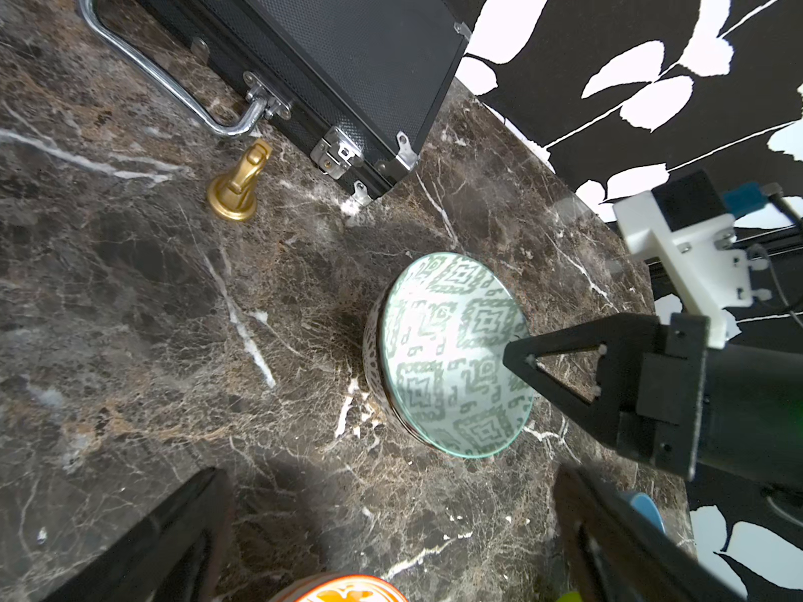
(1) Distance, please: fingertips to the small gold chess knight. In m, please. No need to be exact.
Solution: Estimated at 0.17 meters.
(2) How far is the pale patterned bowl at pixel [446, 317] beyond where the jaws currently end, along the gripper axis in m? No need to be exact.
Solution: Still 0.15 meters.
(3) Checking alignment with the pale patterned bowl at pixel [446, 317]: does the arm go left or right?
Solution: Right.
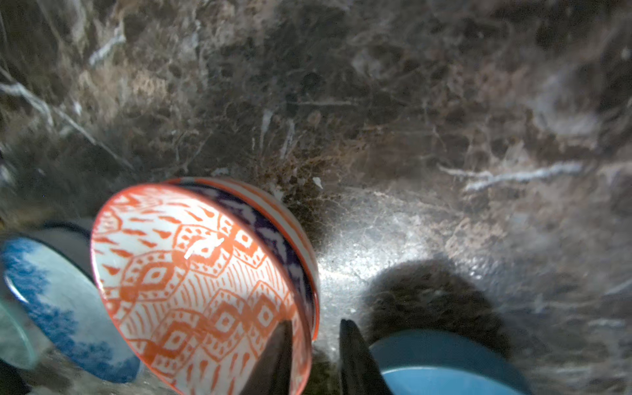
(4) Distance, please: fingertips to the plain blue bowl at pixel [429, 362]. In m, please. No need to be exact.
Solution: Estimated at 0.07 meters.
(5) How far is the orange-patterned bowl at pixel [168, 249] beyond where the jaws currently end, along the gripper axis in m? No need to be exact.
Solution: Still 0.03 meters.
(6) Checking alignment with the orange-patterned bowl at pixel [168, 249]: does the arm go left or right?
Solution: Left.
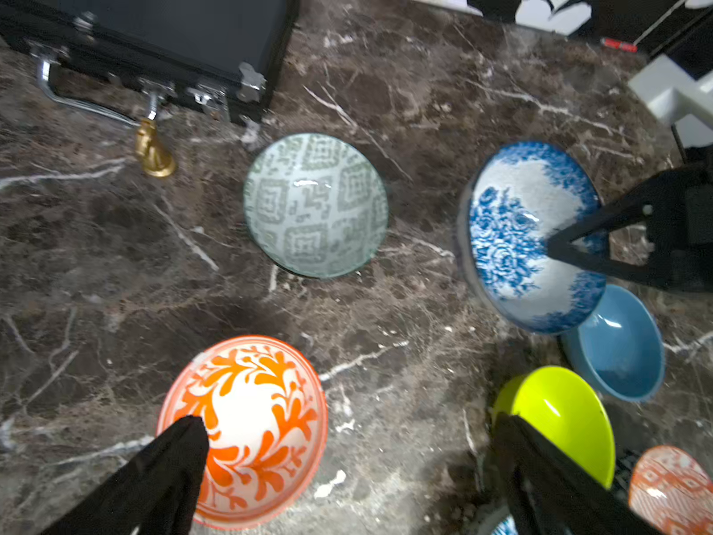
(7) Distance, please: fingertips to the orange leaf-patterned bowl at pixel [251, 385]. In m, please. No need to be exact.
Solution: Estimated at 0.18 meters.
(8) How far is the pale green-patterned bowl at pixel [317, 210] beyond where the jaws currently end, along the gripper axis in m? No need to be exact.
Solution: Still 0.22 meters.
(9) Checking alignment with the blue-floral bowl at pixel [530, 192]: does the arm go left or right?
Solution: Right.
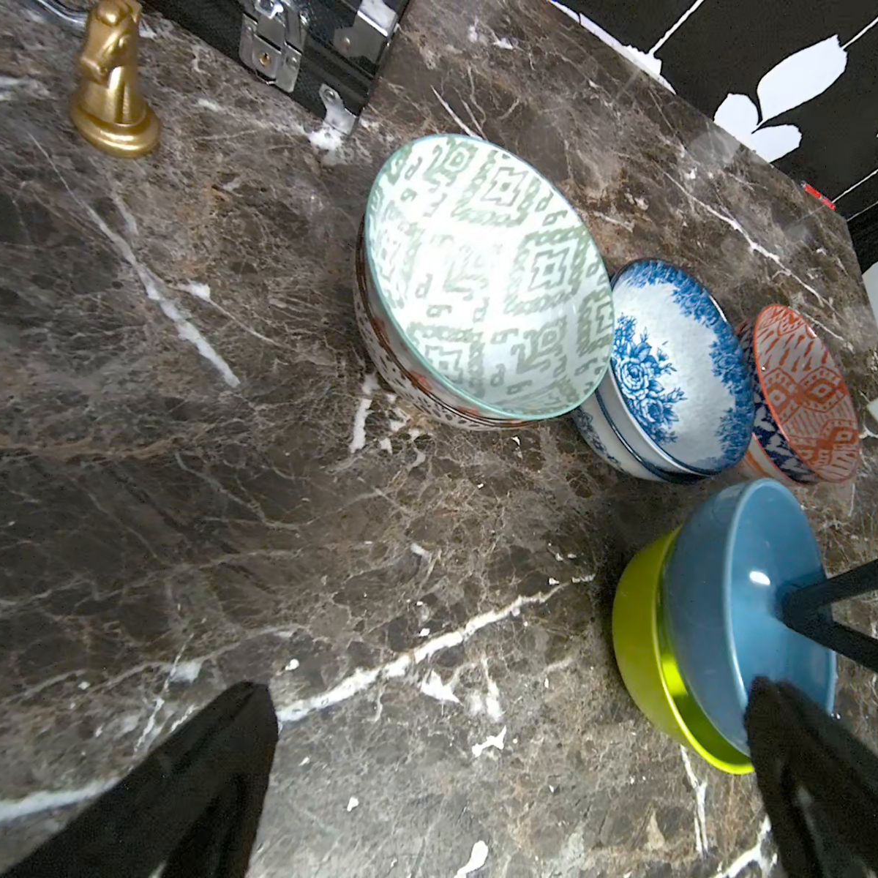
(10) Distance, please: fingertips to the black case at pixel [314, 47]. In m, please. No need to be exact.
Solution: Estimated at 0.27 meters.
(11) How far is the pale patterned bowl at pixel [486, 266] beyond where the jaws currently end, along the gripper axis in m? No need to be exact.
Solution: Still 0.19 meters.
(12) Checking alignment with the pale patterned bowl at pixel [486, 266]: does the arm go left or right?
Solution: Left.
